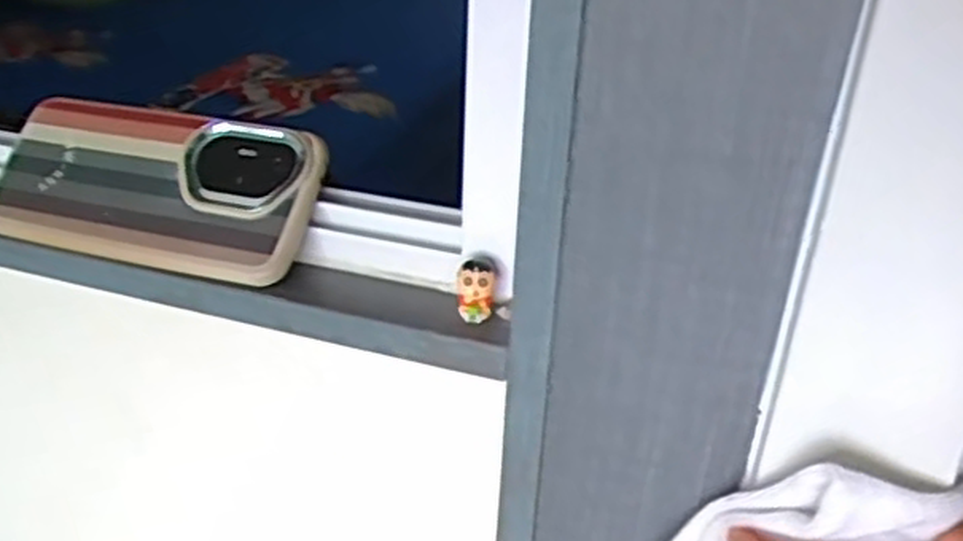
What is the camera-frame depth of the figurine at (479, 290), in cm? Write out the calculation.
Edge pixels: (476, 257), (476, 324)
Actual size across the line of sight ≈ 2.9 cm
Apparent size = 324 - 257 = 67 px
Focal length ≈ 910 px
Distance from the camera = focal length * actual size / apparent size = 910 * 2.9 / 67 = 39.4 cm
